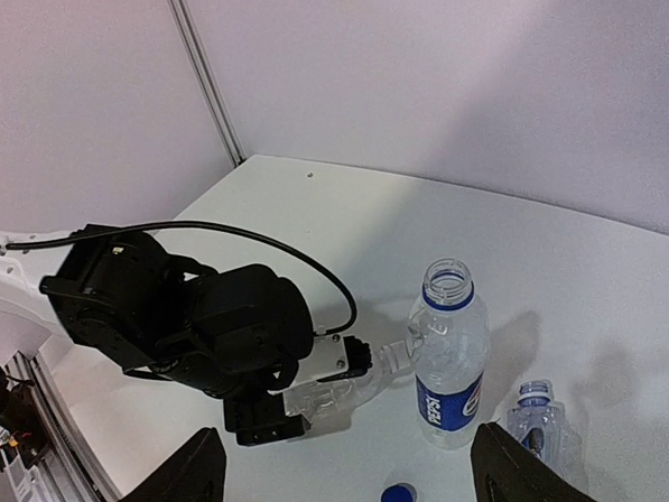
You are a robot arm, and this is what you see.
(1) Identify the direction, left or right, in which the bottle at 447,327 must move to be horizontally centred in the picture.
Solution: left
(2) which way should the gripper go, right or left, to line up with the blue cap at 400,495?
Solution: right
